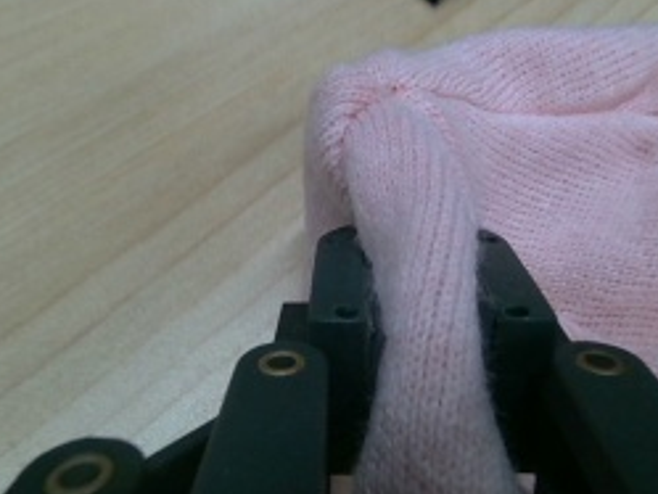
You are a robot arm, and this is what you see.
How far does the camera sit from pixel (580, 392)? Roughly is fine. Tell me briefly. In this image, the depth of pixel (580, 392) is roughly 6 centimetres.
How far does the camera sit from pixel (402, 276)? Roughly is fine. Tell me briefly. In this image, the depth of pixel (402, 276) is roughly 8 centimetres.
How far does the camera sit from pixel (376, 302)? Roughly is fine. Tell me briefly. In this image, the depth of pixel (376, 302) is roughly 8 centimetres.
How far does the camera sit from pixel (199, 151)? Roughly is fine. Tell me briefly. In this image, the depth of pixel (199, 151) is roughly 15 centimetres.
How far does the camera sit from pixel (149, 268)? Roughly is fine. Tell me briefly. In this image, the depth of pixel (149, 268) is roughly 14 centimetres.
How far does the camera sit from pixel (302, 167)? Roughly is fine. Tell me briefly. In this image, the depth of pixel (302, 167) is roughly 15 centimetres.
